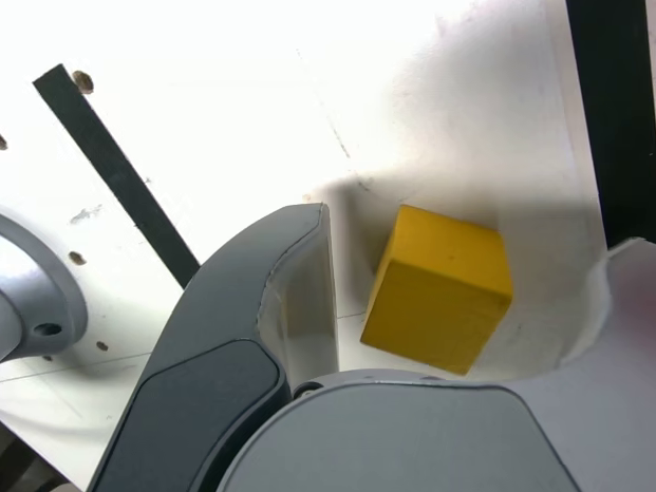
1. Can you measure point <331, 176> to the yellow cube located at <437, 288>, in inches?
Best guess: 2.5 in.
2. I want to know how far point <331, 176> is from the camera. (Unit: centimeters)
The camera is 16.3 cm from point <331, 176>.
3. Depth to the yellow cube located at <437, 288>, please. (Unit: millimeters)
The yellow cube located at <437, 288> sits about 128 mm away.
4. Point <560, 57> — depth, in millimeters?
124 mm from the camera.
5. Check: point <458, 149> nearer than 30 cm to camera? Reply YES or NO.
YES
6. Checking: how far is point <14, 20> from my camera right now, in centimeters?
Depth: 15.8 cm.
